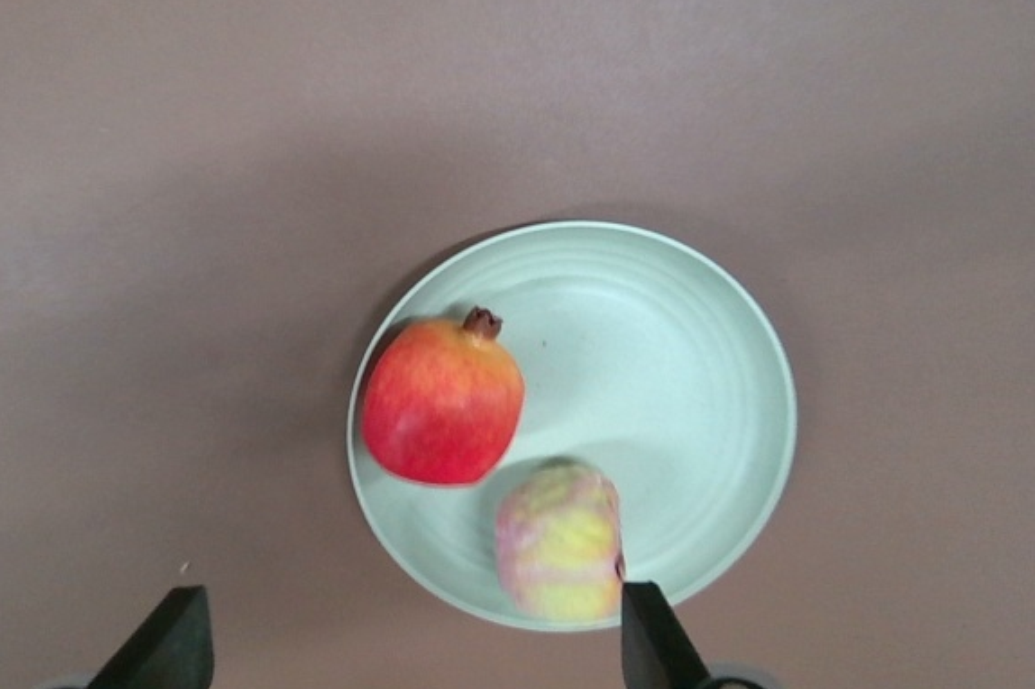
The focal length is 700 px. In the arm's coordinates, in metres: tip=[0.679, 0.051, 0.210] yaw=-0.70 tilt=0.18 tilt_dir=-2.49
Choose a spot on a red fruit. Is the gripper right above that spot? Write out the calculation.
Red fruit: pixel (444, 392)
Where the gripper would land: (445, 389)
Gap right in the image ~ -0.001 m
Gap up in the image ~ -0.001 m
Image right, in the arm's axes = (cos(yaw), sin(yaw)) = (cos(-0.70), sin(-0.70)) = (0.765, -0.644)
Image up, in the arm's axes = (-sin(yaw), cos(yaw)) = (0.644, 0.765)
Move = gap right * image right + gap up * image up = -0.001 * (0.765, -0.644) + (-0.001) * (0.644, 0.765) = (-0.001, 0.000) m
New position = tip + move = (0.679, 0.051) + (-0.001, 0.000) = (0.678, 0.051) m
Length of the move = sqrt((-0.001)**2 + 0.000**2) = 0.001 m
Lined up (within 0.02 m)? 0.001 < 0.02, so yes
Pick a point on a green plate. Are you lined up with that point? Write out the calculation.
Green plate: pixel (657, 370)
Where the gripper would land: (445, 389)
Gap right in the image ~ 0.106 m
Gap up in the image ~ -0.013 m (measured in the arm's xy plane; from this camera angle, the point appears above the landing spot)
Image right, in the arm's axes = (cos(yaw), sin(yaw)) = (cos(-0.70), sin(-0.70)) = (0.765, -0.644)
Image up, in the arm's axes = (-sin(yaw), cos(yaw)) = (0.644, 0.765)
Move = gap right * image right + gap up * image up = 0.106 * (0.765, -0.644) + (-0.013) * (0.644, 0.765) = (0.073, -0.078) m
New position = tip + move = (0.679, 0.051) + (0.073, -0.078) = (0.752, -0.027) m
Length of the move = sqrt(0.073**2 + (-0.078)**2) = 0.107 m
Lined up (within 0.02 m)? 0.107 >= 0.02, so no
